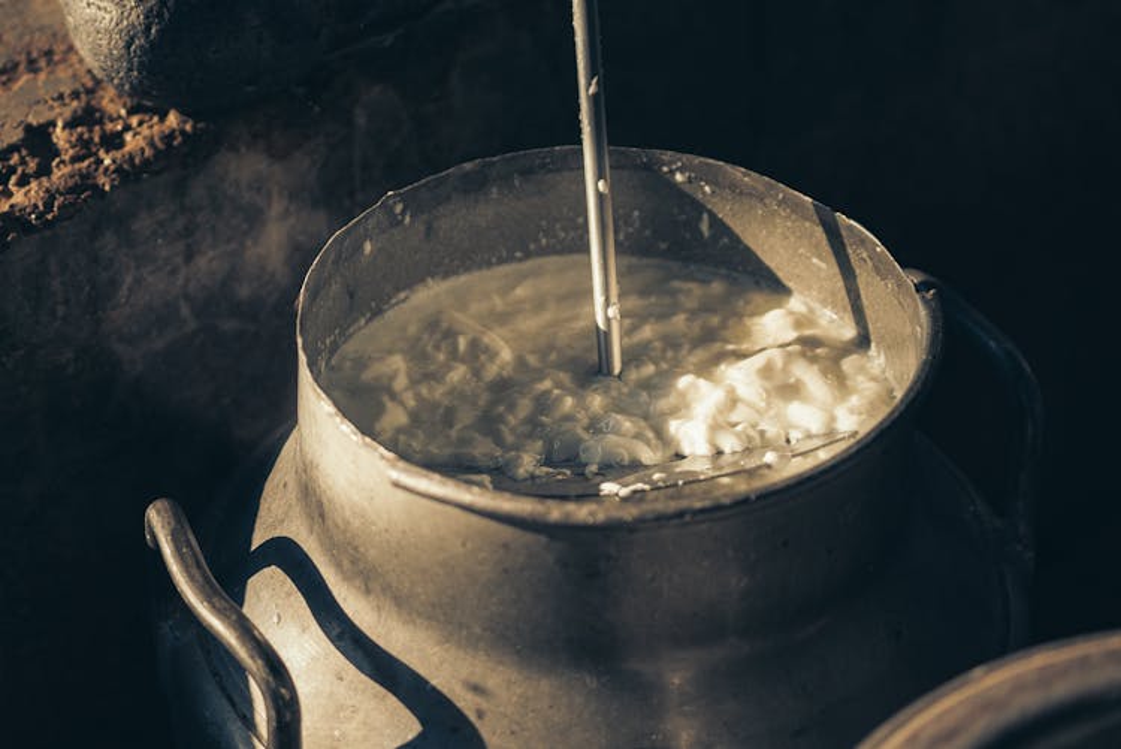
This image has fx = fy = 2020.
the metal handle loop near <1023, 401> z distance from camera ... 68.2 centimeters
